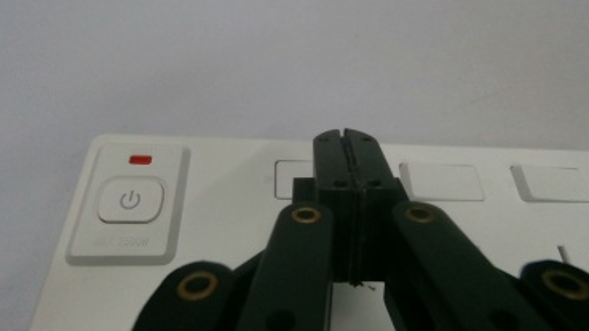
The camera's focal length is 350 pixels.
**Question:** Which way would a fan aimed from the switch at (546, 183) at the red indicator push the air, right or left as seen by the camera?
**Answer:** left

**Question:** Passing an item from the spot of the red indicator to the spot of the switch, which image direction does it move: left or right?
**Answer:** right

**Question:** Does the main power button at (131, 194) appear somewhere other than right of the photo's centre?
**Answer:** yes

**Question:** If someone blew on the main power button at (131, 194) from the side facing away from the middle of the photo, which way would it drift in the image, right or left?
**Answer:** right

